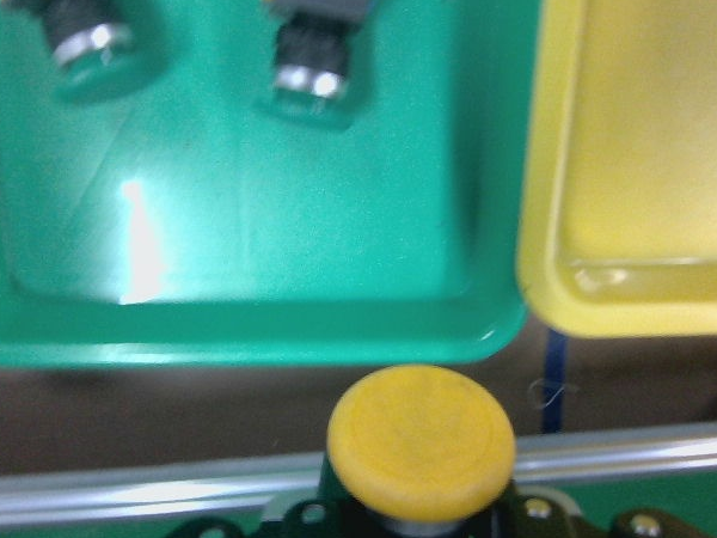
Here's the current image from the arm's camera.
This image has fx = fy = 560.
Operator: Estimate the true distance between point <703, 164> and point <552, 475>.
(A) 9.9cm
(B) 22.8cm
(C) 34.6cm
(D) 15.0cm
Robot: (D)
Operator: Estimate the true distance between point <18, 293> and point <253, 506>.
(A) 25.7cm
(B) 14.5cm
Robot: (B)
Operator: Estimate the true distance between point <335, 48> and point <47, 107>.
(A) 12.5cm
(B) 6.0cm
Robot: (A)
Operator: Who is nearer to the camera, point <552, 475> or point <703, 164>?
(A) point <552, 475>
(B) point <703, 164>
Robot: (A)
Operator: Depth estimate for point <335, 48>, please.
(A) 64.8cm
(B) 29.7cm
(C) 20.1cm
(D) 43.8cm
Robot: (C)
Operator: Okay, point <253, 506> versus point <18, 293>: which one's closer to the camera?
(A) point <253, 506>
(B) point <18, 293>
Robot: (A)
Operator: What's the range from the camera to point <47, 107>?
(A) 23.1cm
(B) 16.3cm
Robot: (A)
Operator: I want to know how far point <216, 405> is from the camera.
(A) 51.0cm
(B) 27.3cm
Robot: (B)
